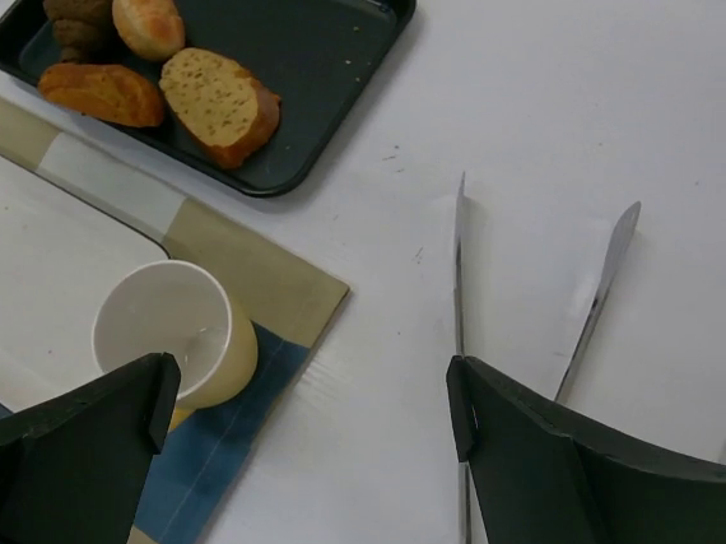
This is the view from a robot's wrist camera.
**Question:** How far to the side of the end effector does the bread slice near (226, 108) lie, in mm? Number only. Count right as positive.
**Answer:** -80

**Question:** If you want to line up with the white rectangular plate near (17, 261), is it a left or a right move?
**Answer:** left

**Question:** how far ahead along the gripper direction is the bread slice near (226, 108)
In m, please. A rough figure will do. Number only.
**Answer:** 0.30

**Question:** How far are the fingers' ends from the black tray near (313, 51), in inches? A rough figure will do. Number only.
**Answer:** 15

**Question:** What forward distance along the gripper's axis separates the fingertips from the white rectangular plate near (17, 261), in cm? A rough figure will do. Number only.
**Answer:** 20

